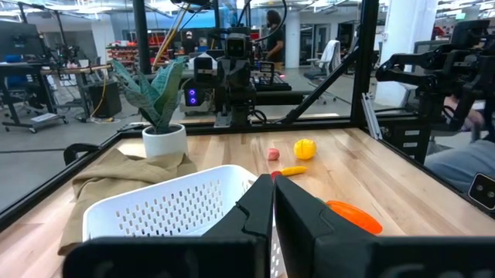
What's the distance from my viewpoint to the yellow lemon?
Options: 7.6 inches | 12.6 inches | 21.0 inches
21.0 inches
gripper aperture needed for the yellow lemon?
Options: 4.9 inches | 1.8 inches | 1.1 inches | 3.0 inches
1.8 inches
